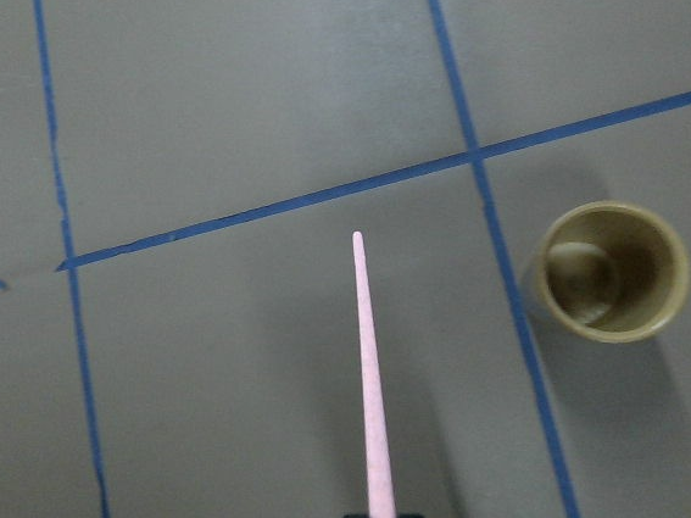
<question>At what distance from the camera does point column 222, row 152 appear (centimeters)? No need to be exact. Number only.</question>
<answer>53</answer>
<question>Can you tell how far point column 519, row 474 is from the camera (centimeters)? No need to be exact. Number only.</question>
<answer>44</answer>
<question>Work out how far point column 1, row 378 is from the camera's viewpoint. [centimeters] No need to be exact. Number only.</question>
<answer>56</answer>
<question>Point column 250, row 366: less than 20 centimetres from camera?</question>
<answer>no</answer>
